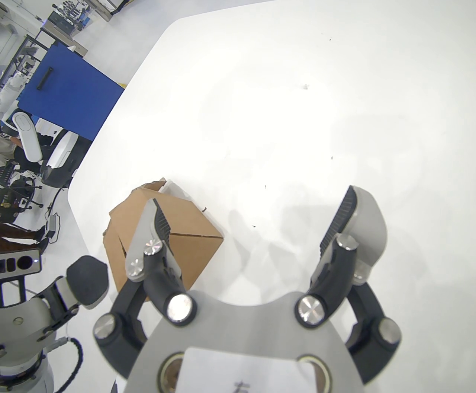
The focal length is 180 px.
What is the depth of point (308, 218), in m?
0.179
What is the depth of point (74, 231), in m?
1.907
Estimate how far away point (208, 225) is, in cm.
20.9
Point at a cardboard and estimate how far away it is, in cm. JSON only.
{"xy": [195, 239], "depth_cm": 17.3}
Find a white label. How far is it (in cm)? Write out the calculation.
Position in the image: (205, 370)
Endpoints: (180, 370), (313, 370)
Size in pixels = 313 - 180 = 133 px
Physical size: about 3.4 cm
Distance = focal length * physical size / size in pixels = 180 * 3.4 / 133 = 4.6 cm
